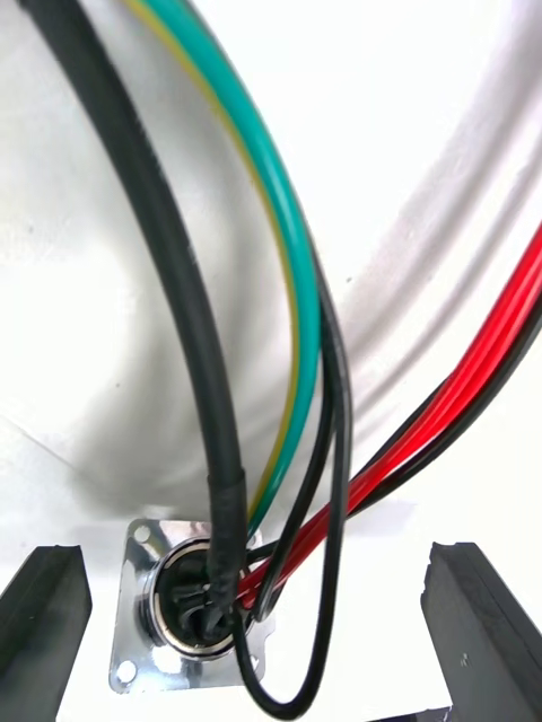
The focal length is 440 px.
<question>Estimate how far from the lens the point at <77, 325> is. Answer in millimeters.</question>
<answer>75</answer>
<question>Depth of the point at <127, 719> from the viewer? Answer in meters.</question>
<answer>0.183</answer>
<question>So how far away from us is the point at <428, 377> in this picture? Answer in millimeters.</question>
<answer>87</answer>
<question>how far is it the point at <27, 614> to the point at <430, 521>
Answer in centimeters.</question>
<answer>9.6</answer>
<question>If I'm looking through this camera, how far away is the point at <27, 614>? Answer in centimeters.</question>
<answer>8.3</answer>
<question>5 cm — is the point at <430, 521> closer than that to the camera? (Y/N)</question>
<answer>N</answer>
